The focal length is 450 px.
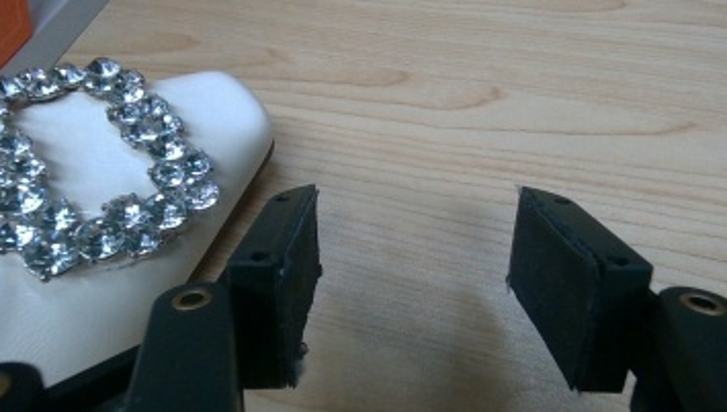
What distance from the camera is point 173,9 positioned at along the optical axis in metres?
0.18

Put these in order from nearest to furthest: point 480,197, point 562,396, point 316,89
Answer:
point 562,396
point 480,197
point 316,89

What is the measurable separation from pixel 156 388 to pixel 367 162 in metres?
0.10

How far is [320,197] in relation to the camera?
0.14 metres

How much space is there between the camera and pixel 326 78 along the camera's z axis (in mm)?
162

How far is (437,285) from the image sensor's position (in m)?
0.12

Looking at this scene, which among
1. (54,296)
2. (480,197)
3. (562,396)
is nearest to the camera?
(54,296)

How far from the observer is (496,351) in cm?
11.3

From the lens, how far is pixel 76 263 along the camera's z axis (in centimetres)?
8.4

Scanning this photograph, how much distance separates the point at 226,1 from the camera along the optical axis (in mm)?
186

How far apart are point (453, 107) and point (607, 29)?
0.250 ft

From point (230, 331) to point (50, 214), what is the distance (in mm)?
50

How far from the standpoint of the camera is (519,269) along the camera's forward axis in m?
0.10

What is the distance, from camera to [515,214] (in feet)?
0.43

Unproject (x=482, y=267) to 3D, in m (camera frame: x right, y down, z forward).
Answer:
(0.033, 0.017, 0.125)

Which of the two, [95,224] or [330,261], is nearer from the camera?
[95,224]

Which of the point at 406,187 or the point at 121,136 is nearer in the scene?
the point at 121,136

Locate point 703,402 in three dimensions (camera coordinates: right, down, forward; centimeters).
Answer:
(3.9, 2.3, 5.0)

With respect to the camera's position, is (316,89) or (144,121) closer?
(144,121)

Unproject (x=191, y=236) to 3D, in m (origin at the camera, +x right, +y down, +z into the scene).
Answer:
(-0.040, 0.007, 0.104)

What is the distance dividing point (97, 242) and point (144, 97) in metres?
0.04

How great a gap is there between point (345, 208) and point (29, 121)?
0.08m

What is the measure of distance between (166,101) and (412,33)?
103 millimetres
